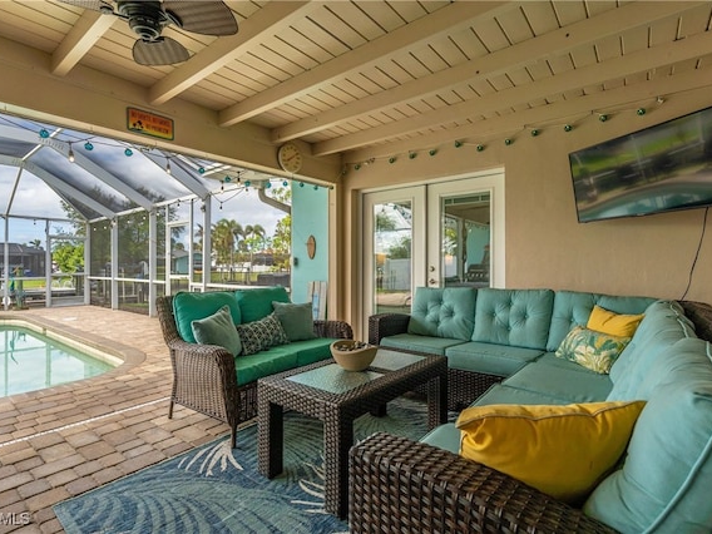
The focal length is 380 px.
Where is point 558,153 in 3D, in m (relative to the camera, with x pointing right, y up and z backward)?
(1.85, 1.04, -3.56)

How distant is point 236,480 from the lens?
2057 millimetres

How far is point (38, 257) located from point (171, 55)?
9780 millimetres

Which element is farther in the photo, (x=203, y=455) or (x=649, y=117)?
(x=649, y=117)

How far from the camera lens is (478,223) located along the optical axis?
4246 millimetres

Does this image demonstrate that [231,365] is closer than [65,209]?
Yes

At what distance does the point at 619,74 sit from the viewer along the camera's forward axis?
275cm

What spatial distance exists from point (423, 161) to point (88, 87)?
10.5ft

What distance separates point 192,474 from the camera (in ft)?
6.92

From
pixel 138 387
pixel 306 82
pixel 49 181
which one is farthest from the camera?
pixel 49 181

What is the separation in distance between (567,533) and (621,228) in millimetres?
3144

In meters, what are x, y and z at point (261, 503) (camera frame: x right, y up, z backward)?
(-0.47, -1.17, -1.88)

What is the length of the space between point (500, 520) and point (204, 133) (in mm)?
3702

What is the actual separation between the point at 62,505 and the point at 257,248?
4854mm

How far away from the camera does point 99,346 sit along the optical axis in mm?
5077

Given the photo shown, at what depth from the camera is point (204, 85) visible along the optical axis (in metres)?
3.11

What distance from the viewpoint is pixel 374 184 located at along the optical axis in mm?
4849

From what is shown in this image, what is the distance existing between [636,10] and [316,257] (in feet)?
13.2

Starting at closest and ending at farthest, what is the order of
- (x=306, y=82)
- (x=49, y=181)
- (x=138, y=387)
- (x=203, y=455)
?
(x=203, y=455), (x=306, y=82), (x=138, y=387), (x=49, y=181)

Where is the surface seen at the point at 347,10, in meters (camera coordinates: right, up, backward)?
(-0.05, 1.48, -2.22)

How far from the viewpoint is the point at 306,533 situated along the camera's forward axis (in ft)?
5.52

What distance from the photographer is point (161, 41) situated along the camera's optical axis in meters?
1.89

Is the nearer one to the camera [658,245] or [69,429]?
[69,429]
